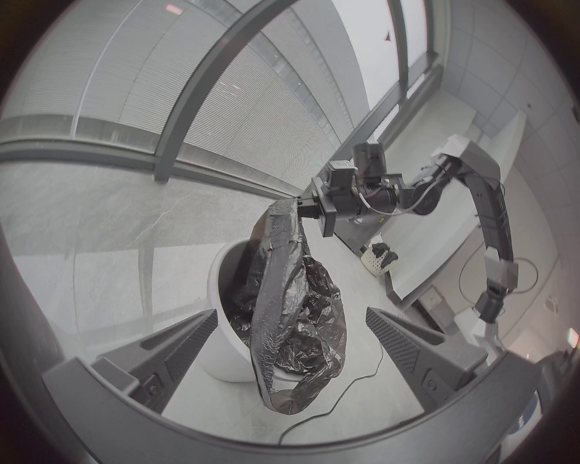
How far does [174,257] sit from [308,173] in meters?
1.41

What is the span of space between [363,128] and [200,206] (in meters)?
1.67

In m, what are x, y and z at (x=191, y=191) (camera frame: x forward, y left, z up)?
(0.661, 0.465, 0.198)

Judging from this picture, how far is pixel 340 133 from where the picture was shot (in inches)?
52.39

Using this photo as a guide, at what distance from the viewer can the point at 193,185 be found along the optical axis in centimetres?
70.3

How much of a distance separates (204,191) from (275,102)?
2.155 ft

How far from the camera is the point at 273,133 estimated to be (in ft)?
3.03

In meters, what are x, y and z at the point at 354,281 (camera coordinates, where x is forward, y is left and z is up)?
(1.065, -0.476, -0.354)

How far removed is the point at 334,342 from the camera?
0.18m

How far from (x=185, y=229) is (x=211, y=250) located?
0.12m

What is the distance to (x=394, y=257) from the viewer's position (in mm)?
1311

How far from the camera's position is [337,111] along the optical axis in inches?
42.30

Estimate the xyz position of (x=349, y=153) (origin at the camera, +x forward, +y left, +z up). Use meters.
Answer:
(1.447, -0.616, 0.816)

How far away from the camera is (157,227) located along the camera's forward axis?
40.0 centimetres

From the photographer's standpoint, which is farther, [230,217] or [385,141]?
[385,141]

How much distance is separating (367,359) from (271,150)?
130.4 cm

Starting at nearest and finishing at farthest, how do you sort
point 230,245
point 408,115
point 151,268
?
point 230,245
point 151,268
point 408,115

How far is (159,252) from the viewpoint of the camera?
0.35m

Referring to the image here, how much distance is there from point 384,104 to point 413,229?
152.4cm

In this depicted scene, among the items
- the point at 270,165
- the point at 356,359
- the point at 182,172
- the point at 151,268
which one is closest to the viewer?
the point at 151,268

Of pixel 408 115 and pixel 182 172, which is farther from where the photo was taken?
pixel 408 115

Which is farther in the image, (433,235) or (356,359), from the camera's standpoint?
(433,235)

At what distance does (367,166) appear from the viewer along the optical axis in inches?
8.95
